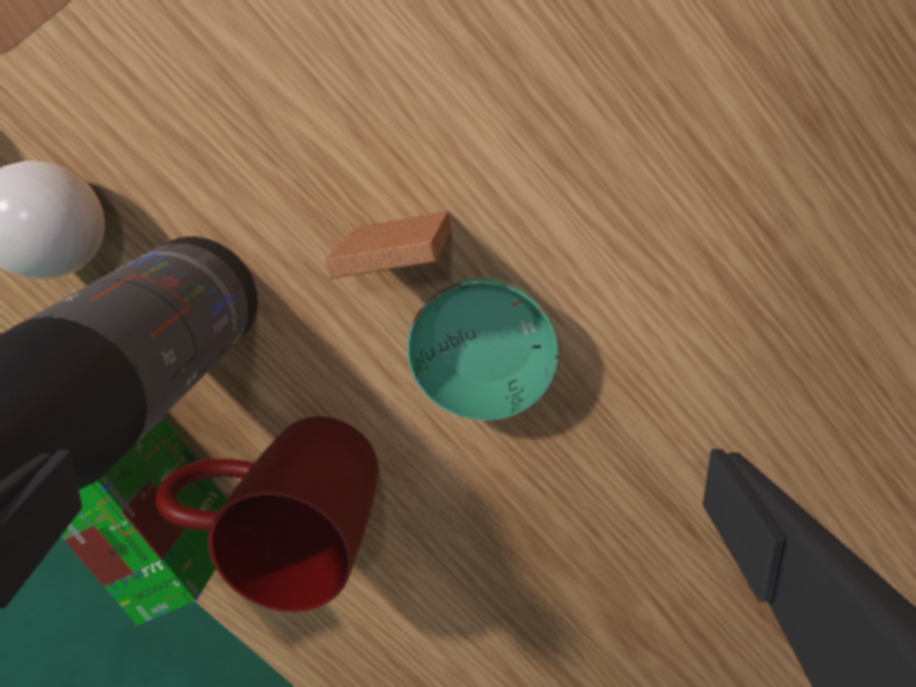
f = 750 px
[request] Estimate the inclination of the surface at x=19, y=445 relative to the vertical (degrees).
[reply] 25
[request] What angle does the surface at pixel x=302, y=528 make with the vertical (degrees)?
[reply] 5
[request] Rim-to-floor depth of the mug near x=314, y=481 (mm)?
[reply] 80
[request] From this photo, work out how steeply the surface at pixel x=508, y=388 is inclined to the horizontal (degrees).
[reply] 57
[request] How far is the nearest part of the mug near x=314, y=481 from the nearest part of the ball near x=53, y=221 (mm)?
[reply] 114
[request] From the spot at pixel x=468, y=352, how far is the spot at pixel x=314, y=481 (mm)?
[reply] 103
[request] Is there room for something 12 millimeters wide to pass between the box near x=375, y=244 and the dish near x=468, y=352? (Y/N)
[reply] Y.
